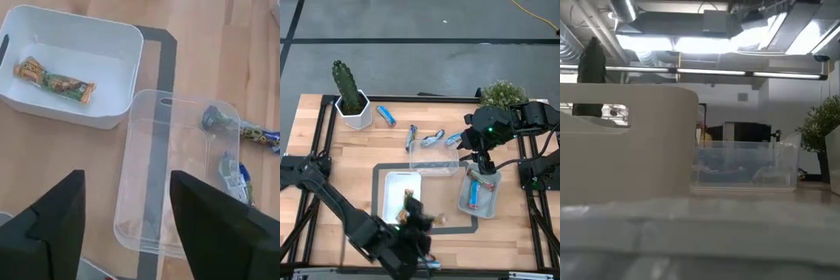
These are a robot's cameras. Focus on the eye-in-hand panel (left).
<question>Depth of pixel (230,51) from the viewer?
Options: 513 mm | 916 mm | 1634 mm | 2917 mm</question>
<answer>513 mm</answer>
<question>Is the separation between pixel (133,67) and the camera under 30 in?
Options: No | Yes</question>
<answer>Yes</answer>
